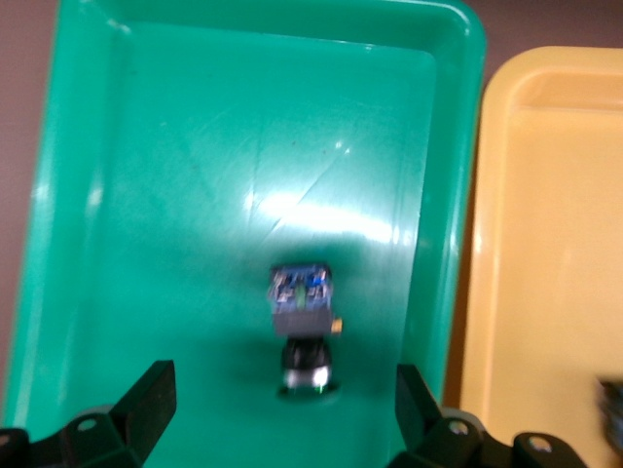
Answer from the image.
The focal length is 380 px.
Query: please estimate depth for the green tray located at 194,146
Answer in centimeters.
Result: 24.2
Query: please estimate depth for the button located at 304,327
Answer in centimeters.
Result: 21.0
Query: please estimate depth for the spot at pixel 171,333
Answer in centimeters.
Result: 24.1
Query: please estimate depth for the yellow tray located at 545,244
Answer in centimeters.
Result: 23.2
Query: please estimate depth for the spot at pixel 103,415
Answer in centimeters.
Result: 11.3
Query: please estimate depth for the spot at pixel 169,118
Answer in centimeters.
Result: 24.3
